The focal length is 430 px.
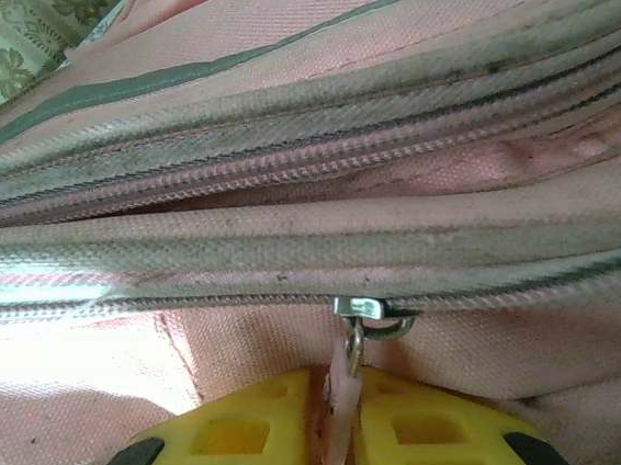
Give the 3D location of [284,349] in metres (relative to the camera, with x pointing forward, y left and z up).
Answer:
(0.092, 0.005, -0.025)

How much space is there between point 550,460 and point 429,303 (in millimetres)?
26

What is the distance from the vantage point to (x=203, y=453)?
0.064 meters

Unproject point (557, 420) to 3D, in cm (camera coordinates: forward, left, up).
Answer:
(8.1, -4.8, -3.7)

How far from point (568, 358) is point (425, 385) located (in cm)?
2.8

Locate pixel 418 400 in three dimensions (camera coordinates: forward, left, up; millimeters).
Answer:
(74, -19, -29)

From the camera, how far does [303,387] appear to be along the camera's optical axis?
0.080 metres

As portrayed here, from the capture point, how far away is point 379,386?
0.261 ft

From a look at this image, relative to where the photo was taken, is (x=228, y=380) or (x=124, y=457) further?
(x=228, y=380)

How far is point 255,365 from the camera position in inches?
3.71

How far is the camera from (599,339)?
3.13 inches

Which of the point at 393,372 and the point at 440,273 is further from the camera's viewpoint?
the point at 393,372

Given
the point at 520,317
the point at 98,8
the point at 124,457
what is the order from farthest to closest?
the point at 98,8
the point at 520,317
the point at 124,457

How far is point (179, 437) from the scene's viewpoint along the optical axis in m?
0.065

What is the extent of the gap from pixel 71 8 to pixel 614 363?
702 millimetres

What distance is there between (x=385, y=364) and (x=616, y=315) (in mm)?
44

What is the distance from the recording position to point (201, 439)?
6.6 centimetres

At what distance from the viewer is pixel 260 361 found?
0.307ft

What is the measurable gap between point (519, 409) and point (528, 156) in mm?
49

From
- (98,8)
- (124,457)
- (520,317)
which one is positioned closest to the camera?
(124,457)

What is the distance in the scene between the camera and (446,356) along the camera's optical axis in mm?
83

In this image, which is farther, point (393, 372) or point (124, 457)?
point (393, 372)

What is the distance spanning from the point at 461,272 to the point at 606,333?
38mm
